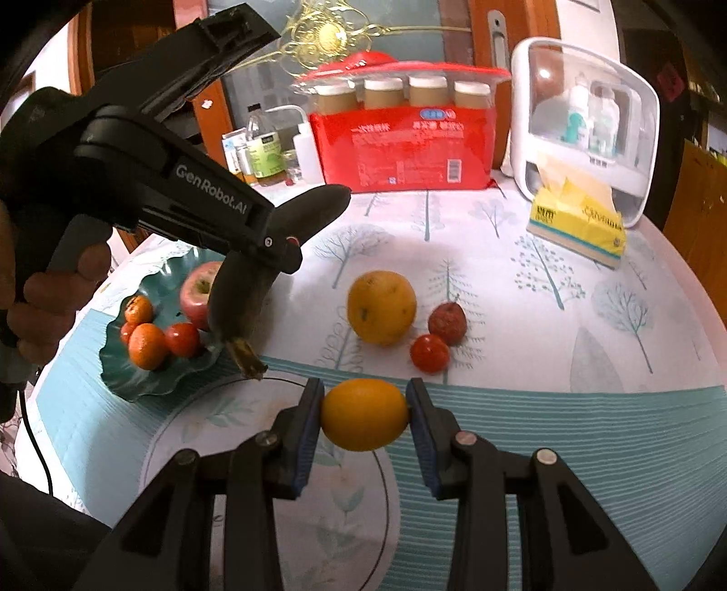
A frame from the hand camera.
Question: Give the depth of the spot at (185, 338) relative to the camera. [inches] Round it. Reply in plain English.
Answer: From the lens, the spot at (185, 338) is about 8 inches away.

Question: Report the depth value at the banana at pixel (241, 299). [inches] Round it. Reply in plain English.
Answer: Along the camera's viewing axis, the banana at pixel (241, 299) is 5 inches out.

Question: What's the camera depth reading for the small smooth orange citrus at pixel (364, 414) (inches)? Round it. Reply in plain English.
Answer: Relative to the camera, the small smooth orange citrus at pixel (364, 414) sits at a depth of 4 inches.

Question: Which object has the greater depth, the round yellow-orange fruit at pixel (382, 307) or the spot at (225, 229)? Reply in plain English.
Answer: Of the round yellow-orange fruit at pixel (382, 307) and the spot at (225, 229), the camera is farther from the round yellow-orange fruit at pixel (382, 307).

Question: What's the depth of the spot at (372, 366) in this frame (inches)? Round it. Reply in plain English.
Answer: The estimated depth of the spot at (372, 366) from the camera is 8 inches.

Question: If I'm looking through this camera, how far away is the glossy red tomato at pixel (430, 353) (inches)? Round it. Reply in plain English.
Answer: From where the picture was taken, the glossy red tomato at pixel (430, 353) is about 7 inches away.

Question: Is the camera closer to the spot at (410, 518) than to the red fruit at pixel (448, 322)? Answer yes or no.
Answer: Yes

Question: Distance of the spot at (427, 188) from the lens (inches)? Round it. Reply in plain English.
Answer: The camera is separated from the spot at (427, 188) by 16 inches.

